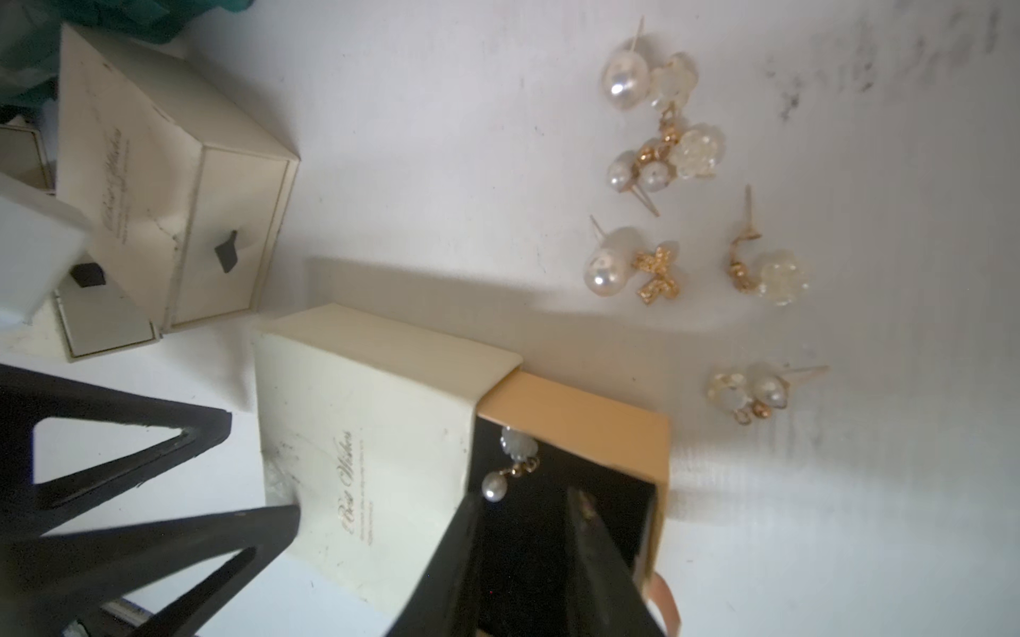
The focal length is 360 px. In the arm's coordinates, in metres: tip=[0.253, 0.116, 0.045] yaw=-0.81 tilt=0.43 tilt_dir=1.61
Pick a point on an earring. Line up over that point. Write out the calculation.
Earring: at (518, 445)
Going straight down, the gripper lands at: (518, 509)
Gap right in the image ≈ 0.000 m
Gap up in the image ≈ 0.018 m
Image right, in the arm's axes = (cos(yaw), sin(yaw)) = (cos(-0.81), sin(-0.81)) = (0.689, -0.724)
Image up, in the arm's axes = (-sin(yaw), cos(yaw)) = (0.724, 0.689)
Move = gap right × image right + gap up × image up = 0.000 × (0.689, -0.724) + 0.018 × (0.724, 0.689) = (0.013, 0.012) m
Goal = tip + move = (0.253, 0.116) + (0.013, 0.012) = (0.266, 0.128) m
Length of the move = √(0.013² + 0.012²) = 0.018 m
Lined up already (within 0.02 m)? 0.018 < 0.02, so yes
